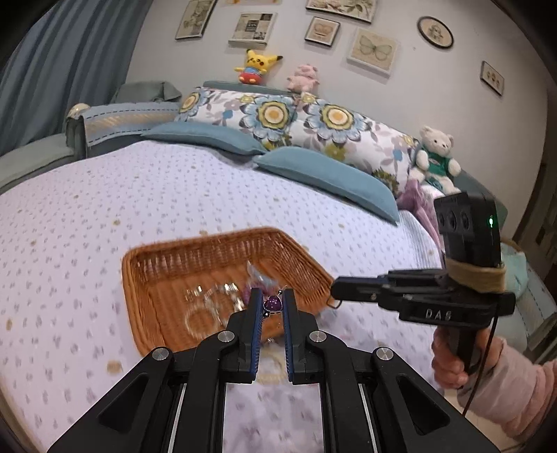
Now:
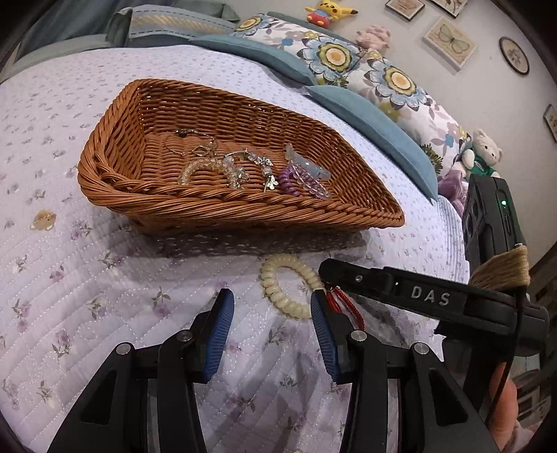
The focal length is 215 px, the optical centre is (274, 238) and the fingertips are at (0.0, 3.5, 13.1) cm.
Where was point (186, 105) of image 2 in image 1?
[165, 260]
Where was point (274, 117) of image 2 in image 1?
[229, 242]
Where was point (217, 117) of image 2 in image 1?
[189, 259]
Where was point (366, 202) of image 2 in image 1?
[313, 285]
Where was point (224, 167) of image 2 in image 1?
[207, 308]
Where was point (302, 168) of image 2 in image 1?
[258, 281]
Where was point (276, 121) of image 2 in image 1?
[231, 243]
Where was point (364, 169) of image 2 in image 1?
[305, 260]
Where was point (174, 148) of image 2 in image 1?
[170, 297]
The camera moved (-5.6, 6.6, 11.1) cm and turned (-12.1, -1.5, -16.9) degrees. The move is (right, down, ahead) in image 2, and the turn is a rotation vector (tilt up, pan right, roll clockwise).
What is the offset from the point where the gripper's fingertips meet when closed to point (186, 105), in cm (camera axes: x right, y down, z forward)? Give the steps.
In image 1: (165, 260)
Lens distortion: too large to triangulate
Depth ≈ 18.5 cm
Right of the camera ≈ -9.5 cm
Down from the camera ≈ -14.3 cm
Offset = (right, down, depth) - fingertips = (-9.5, -14.3, 18.5) - (0.0, 3.5, 13.1) = (-9.5, -17.8, 5.4) cm
Between the fingers? no
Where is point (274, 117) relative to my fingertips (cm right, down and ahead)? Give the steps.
In image 1: (229, 242)
Lens distortion: too large to triangulate
Depth ≈ 24.3 cm
Right of the camera ≈ 0.1 cm
Down from the camera ≈ -15.3 cm
Offset = (right, down, depth) - fingertips = (0.1, -15.3, 24.3) - (0.0, 3.5, 13.1) = (0.1, -18.8, 11.2) cm
Between the fingers? no
